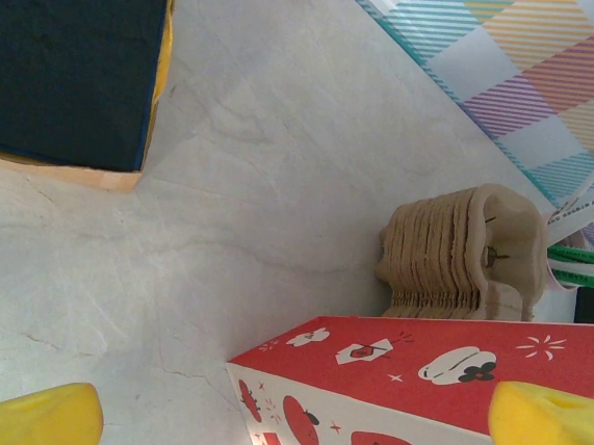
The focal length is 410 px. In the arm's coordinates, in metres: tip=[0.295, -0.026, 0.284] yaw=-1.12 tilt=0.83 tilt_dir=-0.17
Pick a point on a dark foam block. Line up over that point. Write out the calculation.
Dark foam block: at (60, 72)
Spot straight below the gripper: (108, 352)
Offset right in the picture ≈ -0.052 m
Offset up in the picture ≈ 0.193 m
Picture right, in the arm's axes = (cos(yaw), sin(yaw)) = (cos(-1.12), sin(-1.12)) = (0.436, -0.900)
Picture up, in the arm's axes = (-sin(yaw), cos(yaw)) = (0.900, 0.436)
Move = offset right × picture right + offset up × picture up = -0.052 × (0.436, -0.900) + 0.193 × (0.900, 0.436) = (0.151, 0.131) m
New position = tip + move = (0.295, -0.026) + (0.151, 0.131) = (0.446, 0.105) m
Distance to move = √(0.151² + 0.131²) = 0.200 m
Already lined up (within 0.02 m)? 0.200 ≥ 0.02, so no
